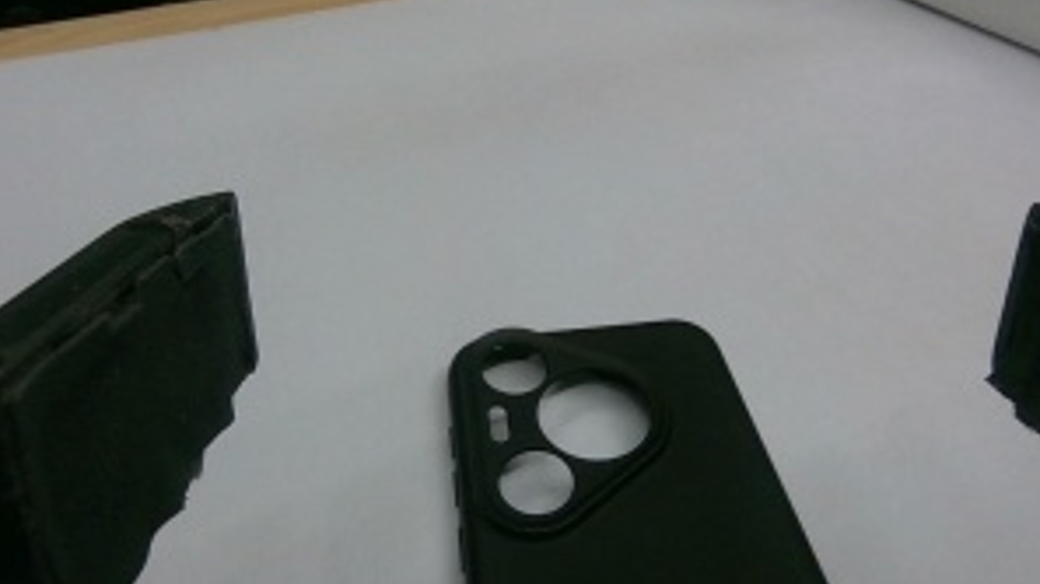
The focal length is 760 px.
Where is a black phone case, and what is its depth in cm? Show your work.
Location: (674, 540)
Edge pixels: (458, 484), (772, 468)
Size in the image = sqrt((772 - 458)**2 + (484 - 468)**2) = 314 px
Physical size ~ 7.6 cm
Depth = focal length * physical size / size in the image = 760 * 7.6 / 314 = 18.4 cm
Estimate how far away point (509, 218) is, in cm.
27.8
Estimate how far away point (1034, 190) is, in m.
0.305
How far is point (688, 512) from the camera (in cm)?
17.4
